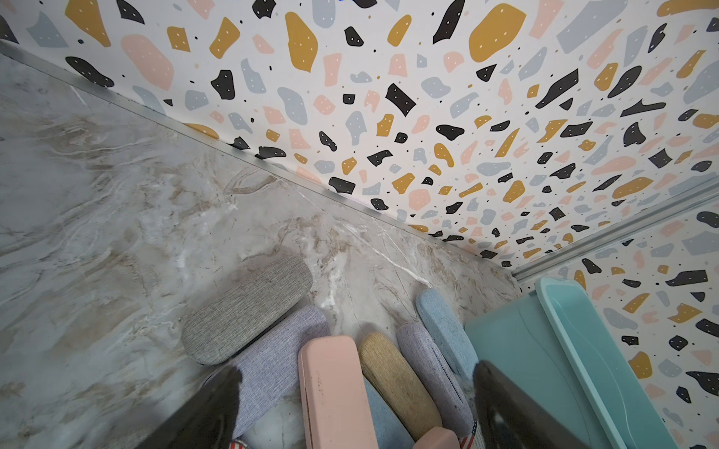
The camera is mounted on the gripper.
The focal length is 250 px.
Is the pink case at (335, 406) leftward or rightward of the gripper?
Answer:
left
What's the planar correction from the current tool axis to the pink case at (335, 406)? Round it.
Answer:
left 2 centimetres and down 18 centimetres
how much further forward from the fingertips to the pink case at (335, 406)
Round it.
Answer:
9 centimetres
